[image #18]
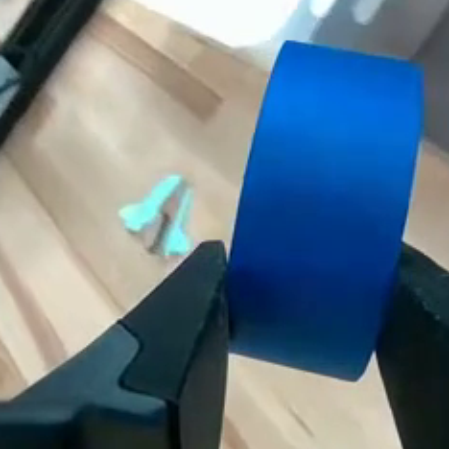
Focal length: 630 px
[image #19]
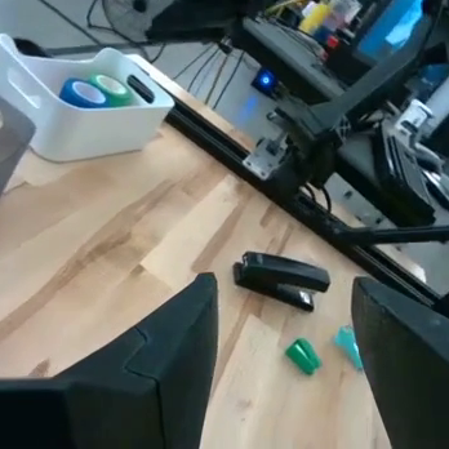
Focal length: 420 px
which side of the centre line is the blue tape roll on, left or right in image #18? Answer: Right.
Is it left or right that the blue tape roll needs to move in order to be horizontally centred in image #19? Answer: Right.
